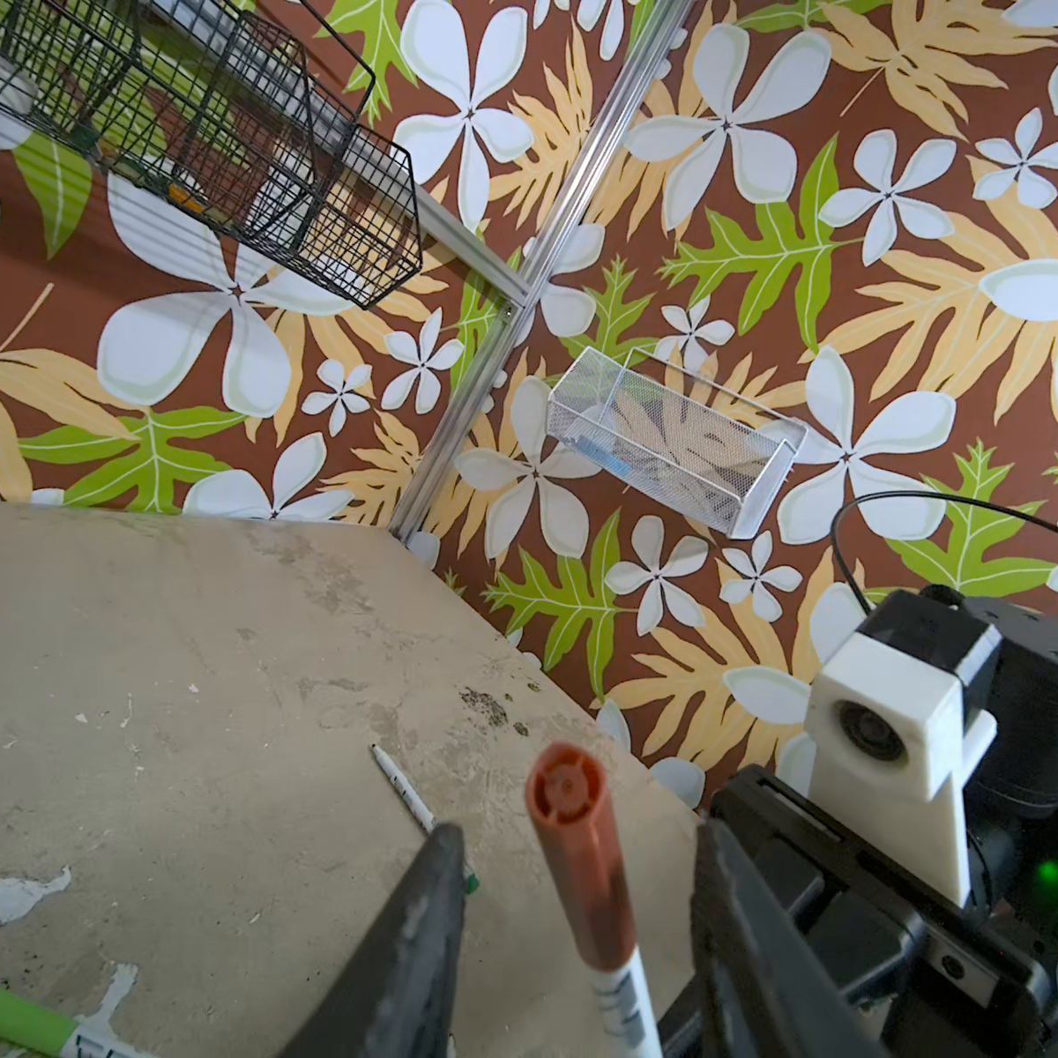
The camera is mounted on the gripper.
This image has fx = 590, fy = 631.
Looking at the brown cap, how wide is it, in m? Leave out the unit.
0.011

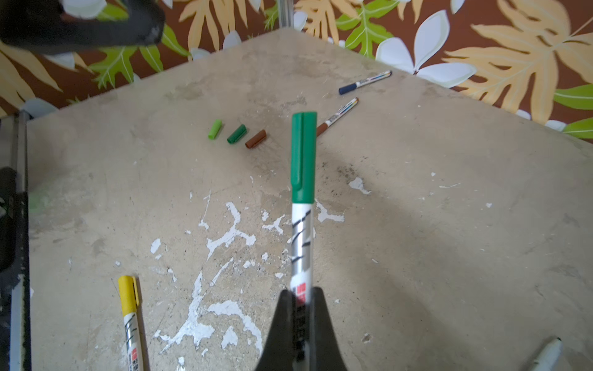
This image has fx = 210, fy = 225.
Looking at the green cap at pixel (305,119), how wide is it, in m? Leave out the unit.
0.011

